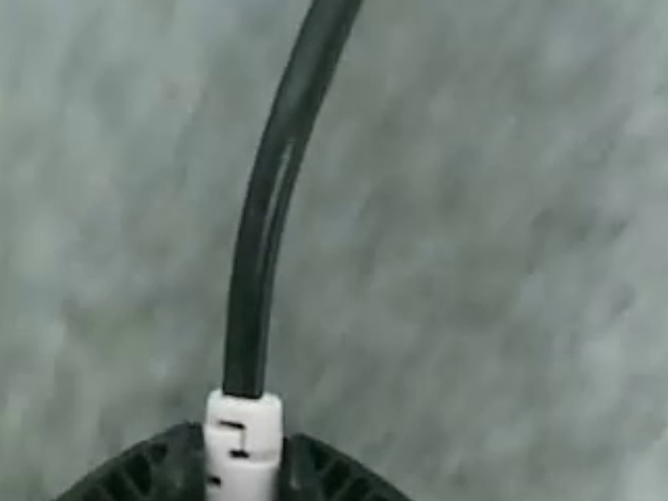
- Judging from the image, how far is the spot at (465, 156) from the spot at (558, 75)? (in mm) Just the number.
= 20
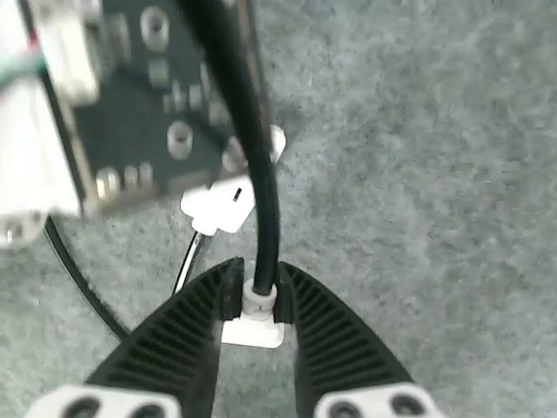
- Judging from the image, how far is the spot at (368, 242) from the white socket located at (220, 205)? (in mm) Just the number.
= 77
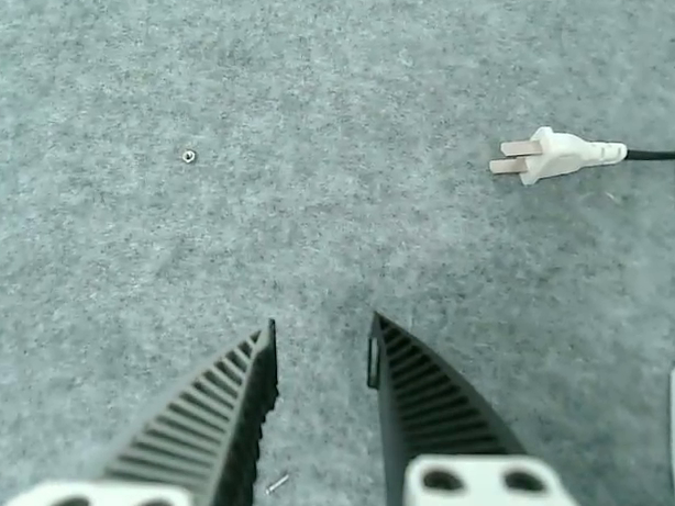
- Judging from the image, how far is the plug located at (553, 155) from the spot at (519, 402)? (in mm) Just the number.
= 92
